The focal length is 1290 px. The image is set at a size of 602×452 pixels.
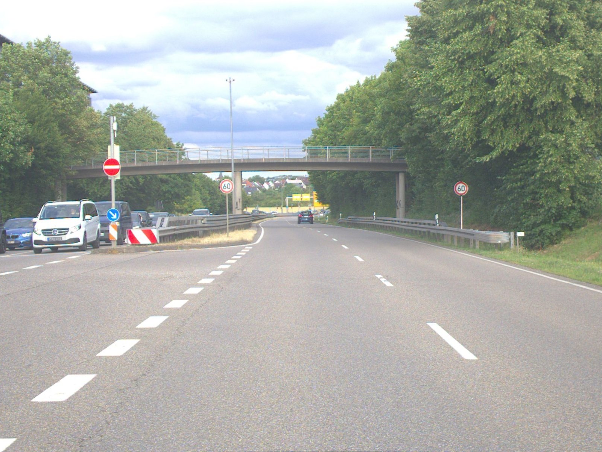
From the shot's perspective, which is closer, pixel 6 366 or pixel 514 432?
pixel 514 432

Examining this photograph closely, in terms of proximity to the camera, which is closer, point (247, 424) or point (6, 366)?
point (247, 424)

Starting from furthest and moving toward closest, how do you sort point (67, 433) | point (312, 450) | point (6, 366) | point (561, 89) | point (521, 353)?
1. point (561, 89)
2. point (521, 353)
3. point (6, 366)
4. point (67, 433)
5. point (312, 450)

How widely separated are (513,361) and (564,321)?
15.2ft

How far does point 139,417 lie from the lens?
9.31 meters

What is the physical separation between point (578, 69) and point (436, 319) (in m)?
29.4

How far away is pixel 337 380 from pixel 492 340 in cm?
396

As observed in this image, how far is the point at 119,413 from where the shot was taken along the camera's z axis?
31.0 ft

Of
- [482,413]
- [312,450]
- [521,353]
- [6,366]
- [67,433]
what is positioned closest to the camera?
[312,450]

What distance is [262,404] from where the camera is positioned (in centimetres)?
989

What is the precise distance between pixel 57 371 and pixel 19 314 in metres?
6.62

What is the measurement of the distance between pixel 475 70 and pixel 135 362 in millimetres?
36517

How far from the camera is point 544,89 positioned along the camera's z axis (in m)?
45.8

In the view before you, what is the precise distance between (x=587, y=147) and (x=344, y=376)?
35.5m

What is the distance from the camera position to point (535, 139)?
1867 inches

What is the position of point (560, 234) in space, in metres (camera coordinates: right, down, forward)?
(9.58, 0.31, 47.47)

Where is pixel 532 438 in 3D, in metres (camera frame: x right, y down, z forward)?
(1.53, 1.39, 8.52)

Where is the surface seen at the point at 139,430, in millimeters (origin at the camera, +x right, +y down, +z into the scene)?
(-1096, 1375, 8752)

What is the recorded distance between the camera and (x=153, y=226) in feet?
150

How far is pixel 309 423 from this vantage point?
8930 mm

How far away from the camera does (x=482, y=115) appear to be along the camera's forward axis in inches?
1867

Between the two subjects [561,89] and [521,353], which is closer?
[521,353]

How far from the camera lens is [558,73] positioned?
45905mm
